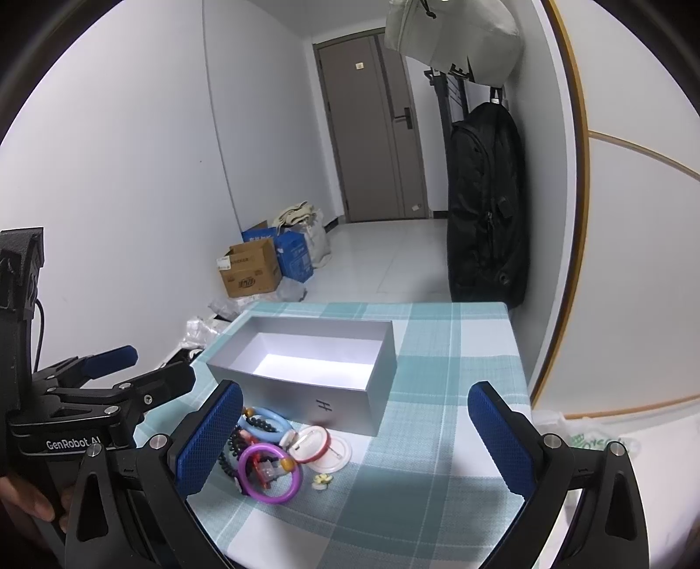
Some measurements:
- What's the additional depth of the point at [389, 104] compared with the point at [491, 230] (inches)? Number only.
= 59.5
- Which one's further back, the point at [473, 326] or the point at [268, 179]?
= point at [268, 179]
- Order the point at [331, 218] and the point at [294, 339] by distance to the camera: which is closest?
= point at [294, 339]
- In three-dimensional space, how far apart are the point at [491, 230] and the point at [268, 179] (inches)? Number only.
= 62.8
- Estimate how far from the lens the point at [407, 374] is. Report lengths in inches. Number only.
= 11.2
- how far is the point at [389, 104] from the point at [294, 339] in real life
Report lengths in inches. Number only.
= 97.4
